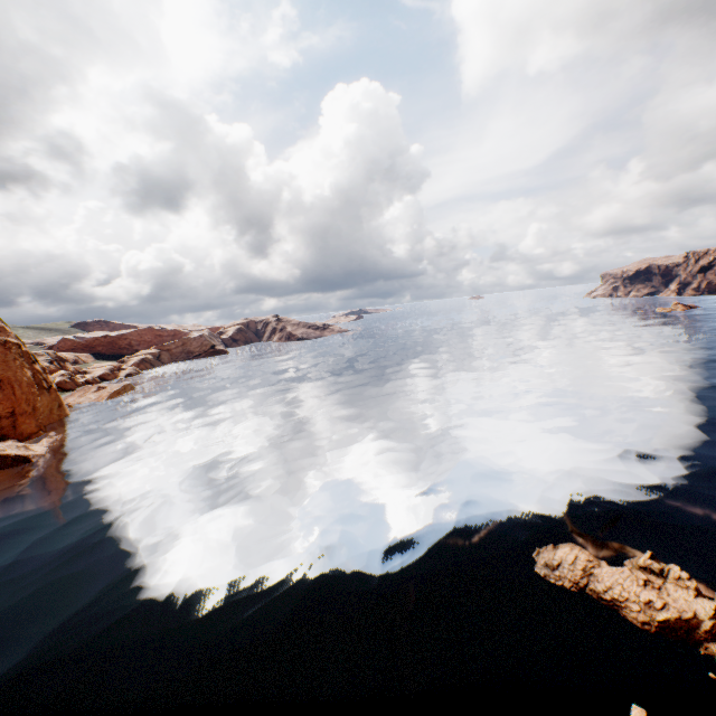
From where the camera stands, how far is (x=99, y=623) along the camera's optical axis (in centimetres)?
1528

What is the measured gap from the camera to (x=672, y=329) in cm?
6631

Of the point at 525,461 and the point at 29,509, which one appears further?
the point at 29,509

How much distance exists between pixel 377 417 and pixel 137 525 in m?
22.1

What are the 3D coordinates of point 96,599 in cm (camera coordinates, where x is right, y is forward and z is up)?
(-1220, 1672, -1126)

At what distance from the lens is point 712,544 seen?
1557cm

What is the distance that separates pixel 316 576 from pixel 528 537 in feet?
33.8

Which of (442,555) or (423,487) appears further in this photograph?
(423,487)

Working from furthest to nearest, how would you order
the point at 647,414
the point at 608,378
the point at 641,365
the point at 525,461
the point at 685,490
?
the point at 641,365 → the point at 608,378 → the point at 647,414 → the point at 525,461 → the point at 685,490

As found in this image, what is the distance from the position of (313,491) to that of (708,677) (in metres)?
18.9

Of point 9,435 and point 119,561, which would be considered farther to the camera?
point 9,435

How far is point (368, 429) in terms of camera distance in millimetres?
34344

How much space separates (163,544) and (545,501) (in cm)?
2155

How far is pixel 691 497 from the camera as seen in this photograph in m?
18.8

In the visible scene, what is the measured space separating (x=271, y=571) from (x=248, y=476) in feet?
37.0

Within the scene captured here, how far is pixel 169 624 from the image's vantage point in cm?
1477

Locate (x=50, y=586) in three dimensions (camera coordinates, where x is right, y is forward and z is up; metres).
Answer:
(-15.40, 17.95, -11.47)

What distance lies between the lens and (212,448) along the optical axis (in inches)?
1351

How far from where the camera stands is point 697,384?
3553 cm

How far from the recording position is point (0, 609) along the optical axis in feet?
55.2

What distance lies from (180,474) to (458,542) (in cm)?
2254

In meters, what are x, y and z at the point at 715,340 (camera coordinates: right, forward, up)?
(53.29, 53.38, 2.59)

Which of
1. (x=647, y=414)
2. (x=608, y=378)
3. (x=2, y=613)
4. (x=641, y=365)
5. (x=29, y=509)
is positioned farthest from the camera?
(x=641, y=365)
